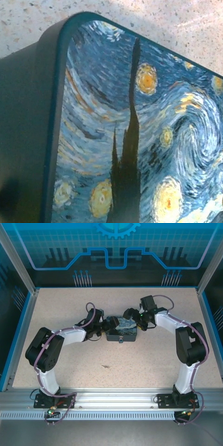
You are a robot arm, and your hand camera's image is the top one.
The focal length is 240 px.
Input: From where the fingers are now, what move reaches the tin at pixel (x=151, y=142)? Give all three directions. Roughly is fine.
Output: Right 2 cm; up 2 cm; forward 1 cm.
